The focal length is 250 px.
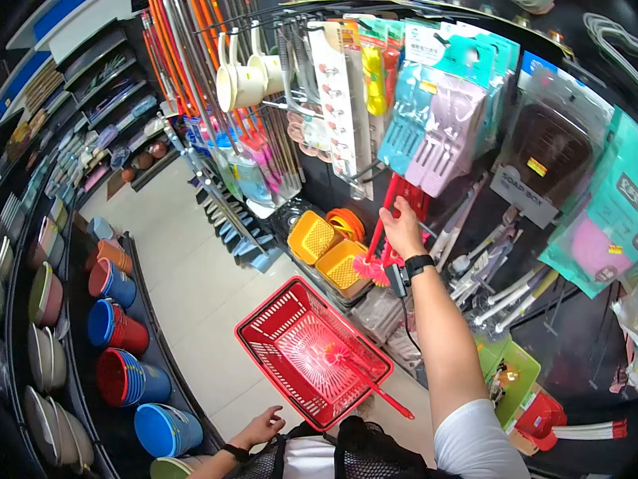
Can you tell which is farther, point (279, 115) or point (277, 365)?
point (279, 115)

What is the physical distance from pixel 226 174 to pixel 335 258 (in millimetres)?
820

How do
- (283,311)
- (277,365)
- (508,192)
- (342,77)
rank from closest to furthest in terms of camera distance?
(508,192) < (342,77) < (277,365) < (283,311)

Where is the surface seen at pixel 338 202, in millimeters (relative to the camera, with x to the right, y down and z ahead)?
(119, -225, 1493)

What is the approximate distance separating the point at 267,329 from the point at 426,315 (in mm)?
710

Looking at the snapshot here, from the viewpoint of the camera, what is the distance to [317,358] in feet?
3.042

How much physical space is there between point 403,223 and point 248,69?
0.635 meters

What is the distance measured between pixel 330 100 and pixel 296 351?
0.938 meters

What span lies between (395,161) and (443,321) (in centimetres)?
24.8

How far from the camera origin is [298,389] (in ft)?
2.455

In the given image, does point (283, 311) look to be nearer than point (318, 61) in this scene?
No

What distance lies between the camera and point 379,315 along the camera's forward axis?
1.073 metres

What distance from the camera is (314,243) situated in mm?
1313

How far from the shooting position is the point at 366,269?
0.833 meters

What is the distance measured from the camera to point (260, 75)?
62.0 cm

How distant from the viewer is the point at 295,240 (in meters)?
1.298

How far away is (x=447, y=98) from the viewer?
0.209 metres

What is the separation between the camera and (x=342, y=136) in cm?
48.1

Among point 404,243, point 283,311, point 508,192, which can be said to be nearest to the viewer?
point 508,192

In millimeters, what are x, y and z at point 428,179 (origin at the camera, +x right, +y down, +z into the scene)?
(134, -73, 274)

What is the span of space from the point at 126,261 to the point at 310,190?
1.807m

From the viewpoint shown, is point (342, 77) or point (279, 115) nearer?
point (342, 77)

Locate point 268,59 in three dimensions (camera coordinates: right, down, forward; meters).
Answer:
(-0.167, -0.566, 0.613)
